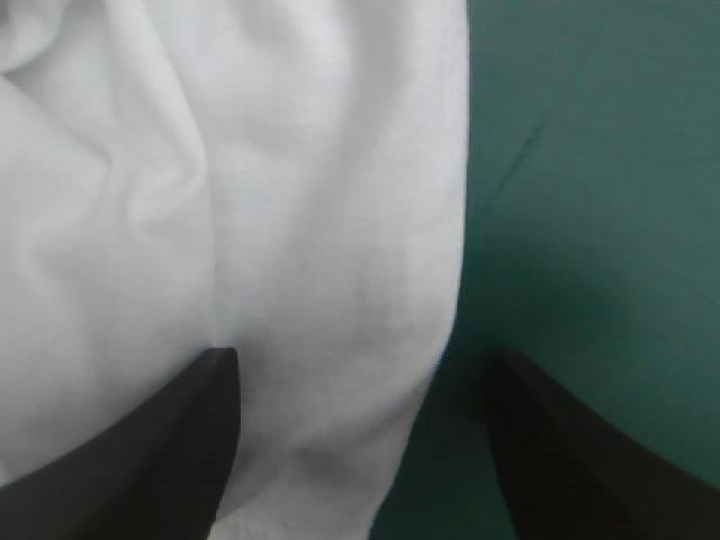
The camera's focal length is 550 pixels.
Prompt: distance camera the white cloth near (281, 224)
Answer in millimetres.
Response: 119

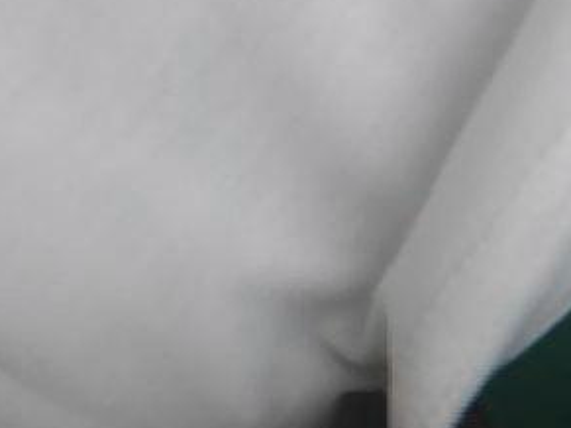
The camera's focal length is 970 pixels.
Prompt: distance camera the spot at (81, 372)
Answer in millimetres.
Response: 123

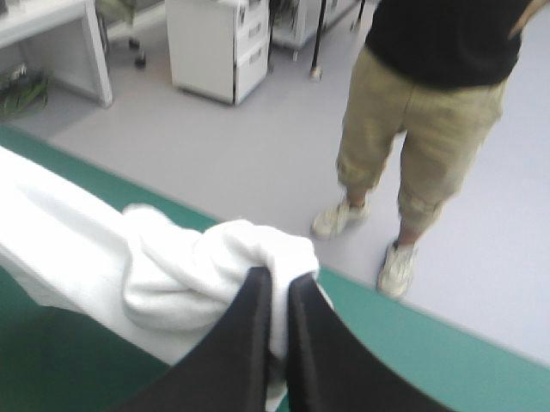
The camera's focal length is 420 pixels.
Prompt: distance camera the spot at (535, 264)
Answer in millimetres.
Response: 1661

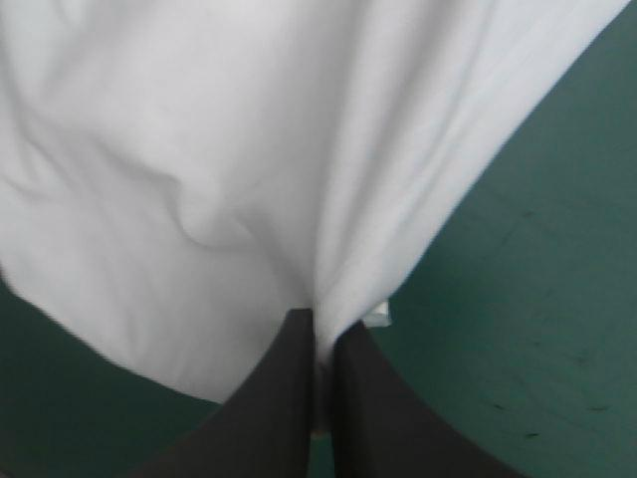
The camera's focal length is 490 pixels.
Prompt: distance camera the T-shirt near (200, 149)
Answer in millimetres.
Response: 234

